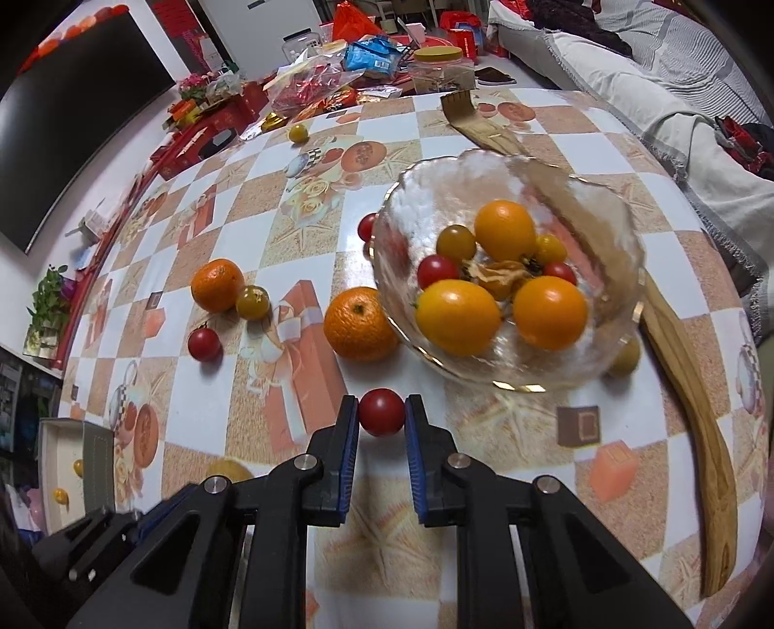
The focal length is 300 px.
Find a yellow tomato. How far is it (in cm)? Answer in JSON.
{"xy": [458, 315], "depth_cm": 11.6}
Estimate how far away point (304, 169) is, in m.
0.25
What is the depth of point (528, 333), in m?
0.12
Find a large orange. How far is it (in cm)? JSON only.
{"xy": [216, 285], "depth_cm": 17.3}
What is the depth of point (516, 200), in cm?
14.8
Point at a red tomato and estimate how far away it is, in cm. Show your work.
Position in the image: (380, 409)
Endpoints: (378, 388), (384, 435)
Apparent size = √((384 - 378)² + (435 - 388)²) = 47 px
Physical size ≈ 1.9 cm
Depth = focal length × physical size / apparent size = 300 × 1.9 / 47 = 12.1 cm
